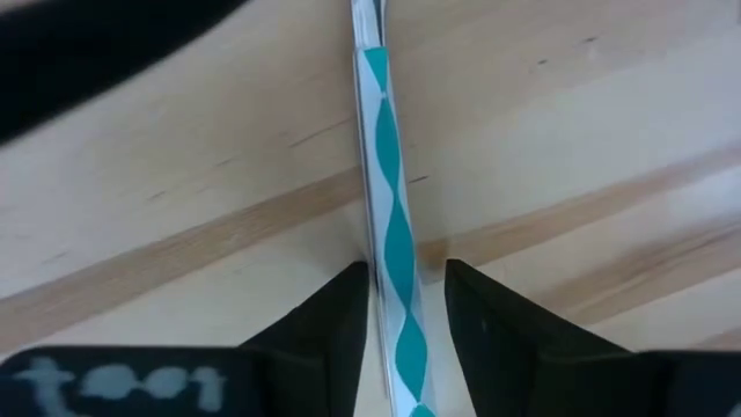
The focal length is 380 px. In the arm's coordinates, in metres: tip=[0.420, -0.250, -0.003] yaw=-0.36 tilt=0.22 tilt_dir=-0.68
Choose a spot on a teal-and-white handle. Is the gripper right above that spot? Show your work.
Teal-and-white handle: at (395, 258)
Spot straight below the gripper: (407, 277)
Error right in the picture: about -0.007 m
Error up in the picture: about 0.012 m
Picture right, in the arm's axes = (cos(yaw), sin(yaw)) = (cos(-0.36), sin(-0.36)) = (0.936, -0.352)
Picture up, in the arm's axes = (-sin(yaw), cos(yaw)) = (0.352, 0.936)
Move = error right * picture right + error up * picture up = -0.007 * (0.936, -0.352) + 0.012 * (0.352, 0.936) = (-0.002, 0.014) m
Target = tip + move = (0.420, -0.250) + (-0.002, 0.014) = (0.418, -0.236) m
Distance to move = sqrt((-0.002)^2 + 0.014^2) = 0.014 m
Lined up (within 0.02 m)? 0.014 < 0.02, so yes
